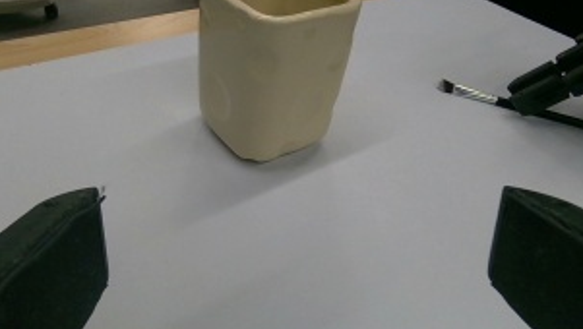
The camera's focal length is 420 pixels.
From the viewpoint of this photo, the cup at (276, 57) is 24.0 cm away.
By my estimate, the surface at (367, 109) is 37.5 cm from the camera.
The surface at (516, 88) and the surface at (233, 45) differ in depth, and the closer of them is the surface at (233, 45).
In the real scene, the surface at (423, 256) and the surface at (115, 316) are separated by 17.9 cm, point to point.
